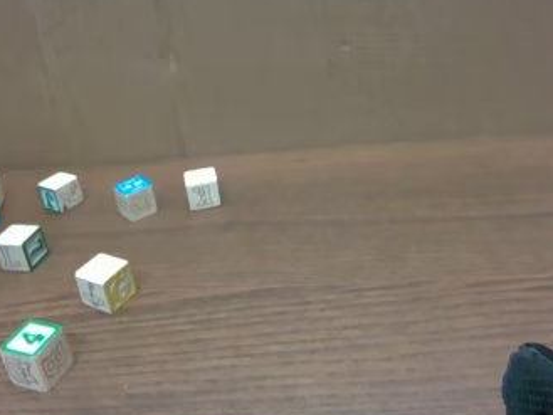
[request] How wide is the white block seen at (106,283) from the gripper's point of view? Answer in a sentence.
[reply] The real width of the white block seen at (106,283) is roughly 2 inches.
